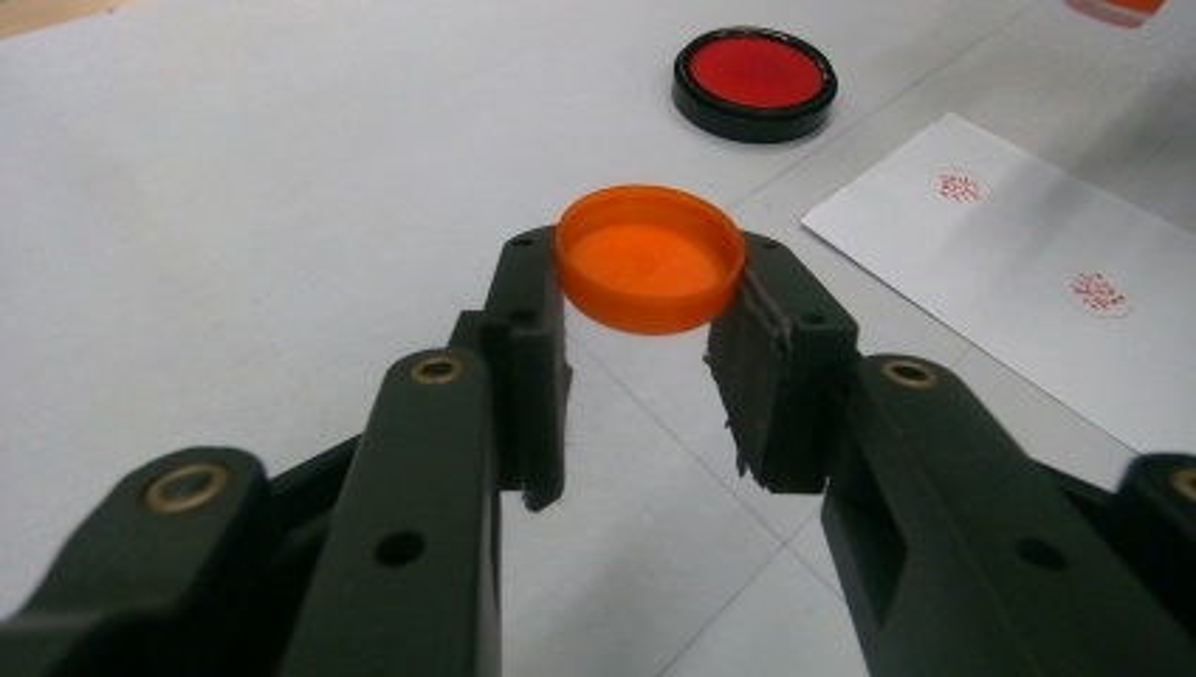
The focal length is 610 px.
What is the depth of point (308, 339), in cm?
18.8
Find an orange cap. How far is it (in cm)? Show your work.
Position in the image: (650, 255)
Edges: (559, 259), (743, 259)
Span in the image = 743 − 559 = 184 px
Real span ≈ 2.5 cm
Depth = focal length × real span ÷ span in the image = 610 × 2.5 ÷ 184 = 8.3 cm
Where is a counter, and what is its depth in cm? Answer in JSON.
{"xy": [286, 170], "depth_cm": 23.3}
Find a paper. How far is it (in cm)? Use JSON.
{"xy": [1019, 269], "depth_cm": 21.2}
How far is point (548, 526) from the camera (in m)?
0.16
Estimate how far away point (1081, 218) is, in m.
0.23
